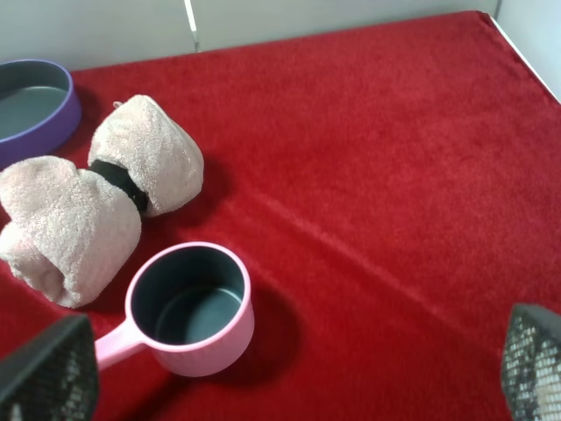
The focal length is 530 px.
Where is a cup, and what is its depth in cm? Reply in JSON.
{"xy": [188, 303], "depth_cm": 42.0}
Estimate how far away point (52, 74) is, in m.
0.599
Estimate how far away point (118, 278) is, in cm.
44.1
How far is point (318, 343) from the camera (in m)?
0.392
